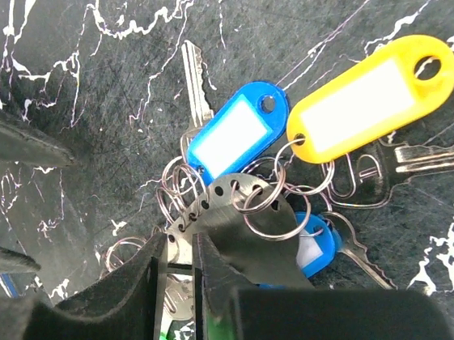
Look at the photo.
If the robot turned its wrist camera as little as possible so that the silver key at (x=354, y=250) ended up dead centre, would it turn left or right?
Answer: right
In a left-right mirrored copy of this photo, which side shows the silver key at (x=354, y=250), left or right?
Answer: left
To lose sight of the yellow-tagged key at (x=378, y=97) as quickly as possible by panning, which way should the camera go, left or right?
Answer: left
If this photo were printed on clear film and viewed from the front, would the small blue-headed key at (x=247, y=125) be on the right or left of the yellow-tagged key at (x=378, y=97)?
Answer: left
